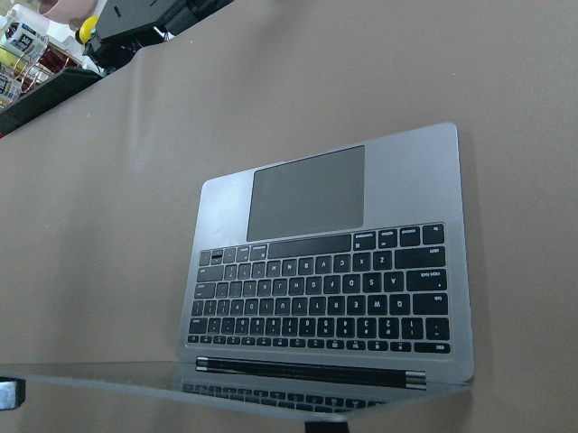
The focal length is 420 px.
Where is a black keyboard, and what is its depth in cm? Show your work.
Pixel: (358, 290)
Edges: (319, 236), (319, 348)
Size in pixels = 348 - 236 = 112 px
True size: about 10.2 cm
Distance from the camera = focal length * true size / size in pixels = 420 * 10.2 / 112 = 38.2 cm
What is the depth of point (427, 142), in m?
0.370
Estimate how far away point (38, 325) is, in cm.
65.0
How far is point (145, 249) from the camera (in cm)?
55.9
